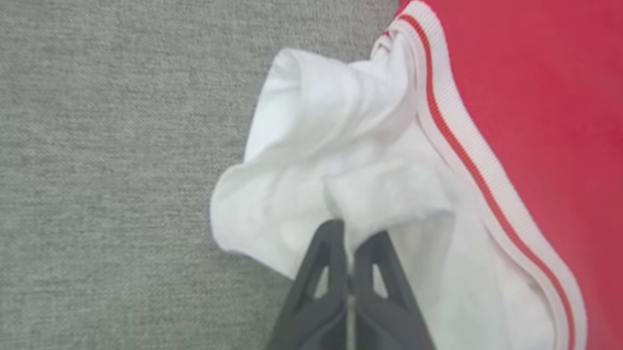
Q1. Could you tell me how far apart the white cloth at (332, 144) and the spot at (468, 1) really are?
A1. About 0.096 m

